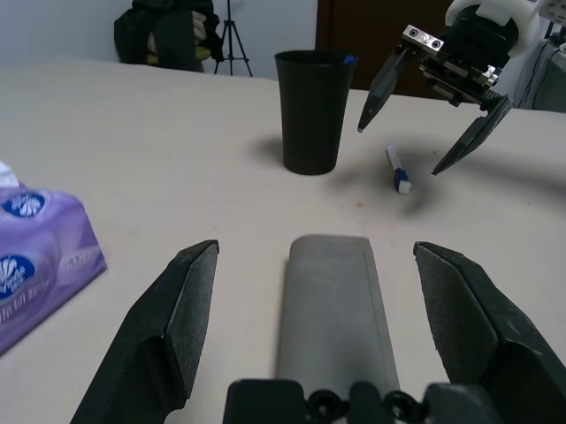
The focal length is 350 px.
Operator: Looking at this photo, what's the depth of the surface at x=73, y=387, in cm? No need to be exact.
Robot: 18 cm
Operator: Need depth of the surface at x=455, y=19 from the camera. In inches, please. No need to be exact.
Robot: 11 in
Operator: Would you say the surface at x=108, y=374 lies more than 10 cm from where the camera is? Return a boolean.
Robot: False
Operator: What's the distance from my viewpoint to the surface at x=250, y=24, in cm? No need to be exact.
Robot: 217 cm
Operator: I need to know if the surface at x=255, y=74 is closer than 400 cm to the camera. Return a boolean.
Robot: True
